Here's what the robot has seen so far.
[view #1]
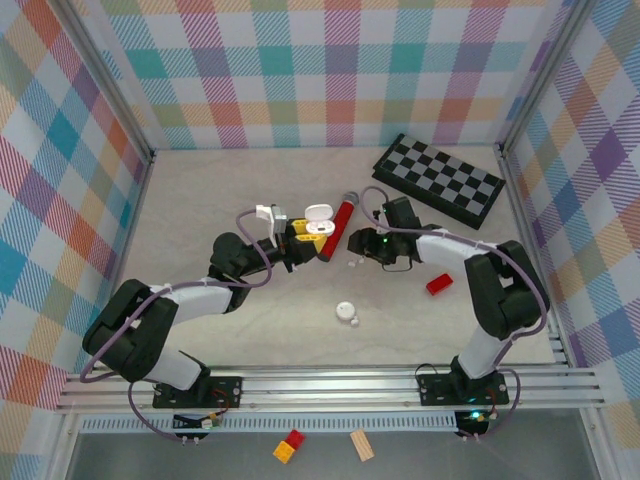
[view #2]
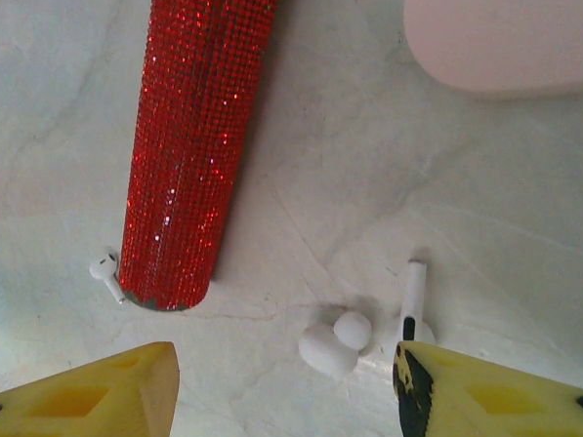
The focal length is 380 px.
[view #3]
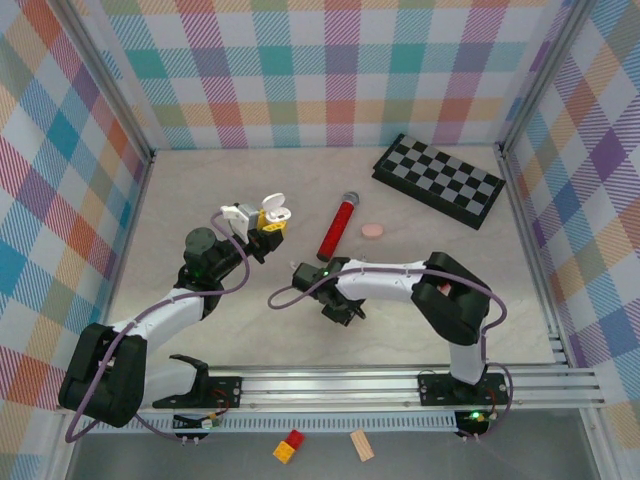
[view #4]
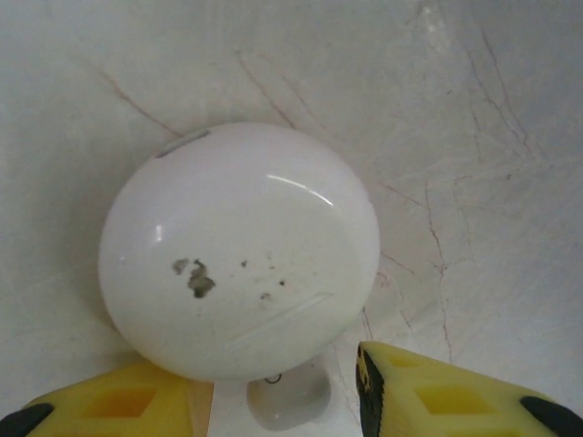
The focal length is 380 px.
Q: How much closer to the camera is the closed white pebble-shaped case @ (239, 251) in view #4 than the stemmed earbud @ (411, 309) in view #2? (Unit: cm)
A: 5.6 centimetres
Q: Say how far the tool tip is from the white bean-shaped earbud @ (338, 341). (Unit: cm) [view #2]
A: approximately 4.1 centimetres
